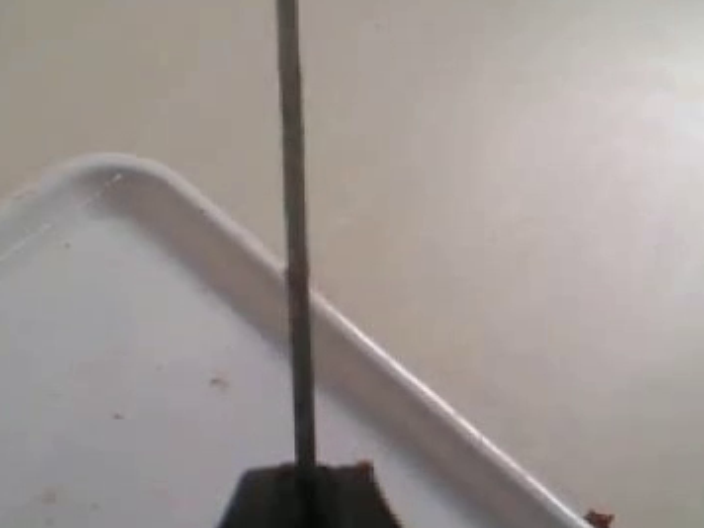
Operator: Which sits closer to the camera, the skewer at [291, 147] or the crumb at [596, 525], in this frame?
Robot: The crumb
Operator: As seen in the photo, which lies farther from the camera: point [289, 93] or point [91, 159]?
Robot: Point [289, 93]
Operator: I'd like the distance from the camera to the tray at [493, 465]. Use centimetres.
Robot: 29.4 cm
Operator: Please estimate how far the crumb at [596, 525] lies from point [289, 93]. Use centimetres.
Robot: 18.3 cm
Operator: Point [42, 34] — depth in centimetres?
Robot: 35.1 cm
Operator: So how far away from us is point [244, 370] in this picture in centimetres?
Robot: 29.3 cm
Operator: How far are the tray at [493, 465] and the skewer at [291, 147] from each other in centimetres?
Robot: 13.2 cm
